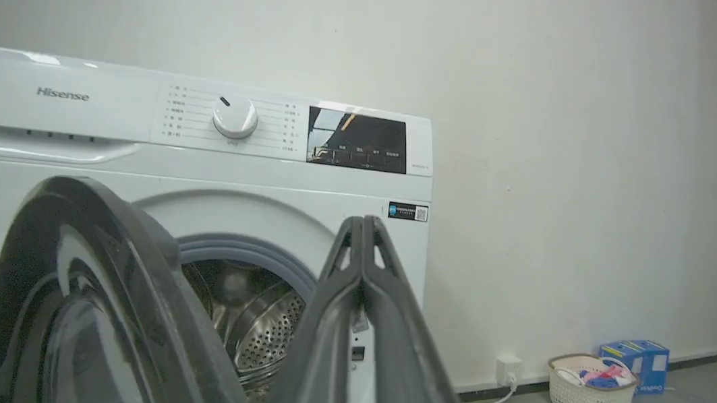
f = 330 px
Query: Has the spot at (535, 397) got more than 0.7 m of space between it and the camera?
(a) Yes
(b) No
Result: a
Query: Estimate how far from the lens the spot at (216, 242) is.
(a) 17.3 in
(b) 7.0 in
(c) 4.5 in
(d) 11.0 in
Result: a
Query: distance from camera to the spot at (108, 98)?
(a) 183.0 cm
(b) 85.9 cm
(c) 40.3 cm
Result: c
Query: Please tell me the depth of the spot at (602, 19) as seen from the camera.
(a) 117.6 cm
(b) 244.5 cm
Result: a
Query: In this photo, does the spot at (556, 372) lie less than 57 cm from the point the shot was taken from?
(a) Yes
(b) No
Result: b
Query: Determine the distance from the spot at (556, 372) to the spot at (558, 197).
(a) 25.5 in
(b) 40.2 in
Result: a
